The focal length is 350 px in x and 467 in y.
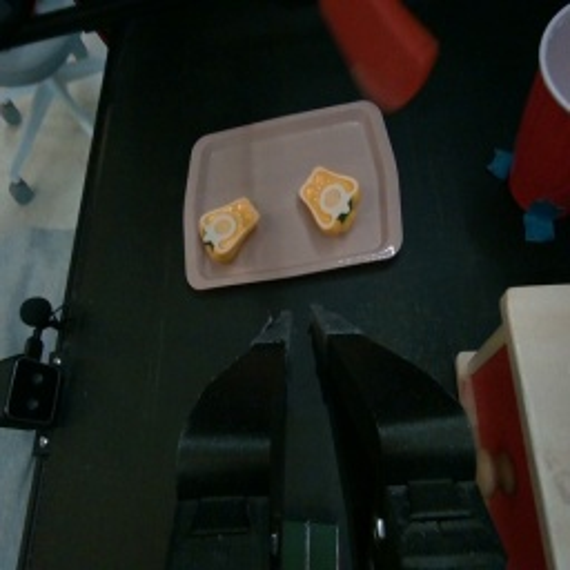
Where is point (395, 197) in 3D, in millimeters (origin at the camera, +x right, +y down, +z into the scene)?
(111, -66, 357)

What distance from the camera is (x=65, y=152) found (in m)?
1.29

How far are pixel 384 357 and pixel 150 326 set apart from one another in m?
0.31

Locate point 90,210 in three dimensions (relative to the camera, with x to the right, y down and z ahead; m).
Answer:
(-0.240, -0.067, 0.423)

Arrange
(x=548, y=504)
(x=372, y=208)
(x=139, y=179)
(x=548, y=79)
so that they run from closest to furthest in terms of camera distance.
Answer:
(x=548, y=504)
(x=548, y=79)
(x=372, y=208)
(x=139, y=179)

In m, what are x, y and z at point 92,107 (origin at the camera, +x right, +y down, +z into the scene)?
(-0.733, -0.495, 1.305)

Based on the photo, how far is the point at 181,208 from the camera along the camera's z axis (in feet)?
1.32

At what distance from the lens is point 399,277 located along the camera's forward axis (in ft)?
1.11

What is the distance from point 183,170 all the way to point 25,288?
317 millimetres

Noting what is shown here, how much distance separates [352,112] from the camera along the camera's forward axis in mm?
402

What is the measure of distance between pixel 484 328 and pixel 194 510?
311mm

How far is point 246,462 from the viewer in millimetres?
70

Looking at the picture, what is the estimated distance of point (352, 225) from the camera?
35.8 cm

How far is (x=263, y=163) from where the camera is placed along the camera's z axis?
1.321 ft

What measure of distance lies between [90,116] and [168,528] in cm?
132.6

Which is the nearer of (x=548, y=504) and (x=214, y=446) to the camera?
(x=214, y=446)

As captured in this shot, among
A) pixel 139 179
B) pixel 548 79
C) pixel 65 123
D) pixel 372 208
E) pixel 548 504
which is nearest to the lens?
pixel 548 504

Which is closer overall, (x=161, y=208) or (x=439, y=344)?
(x=439, y=344)

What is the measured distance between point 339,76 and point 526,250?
25.8cm

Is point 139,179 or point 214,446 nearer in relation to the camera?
point 214,446

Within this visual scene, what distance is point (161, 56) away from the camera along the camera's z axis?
0.50 m

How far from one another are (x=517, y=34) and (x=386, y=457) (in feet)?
1.65

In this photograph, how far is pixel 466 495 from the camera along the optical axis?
0.07 meters
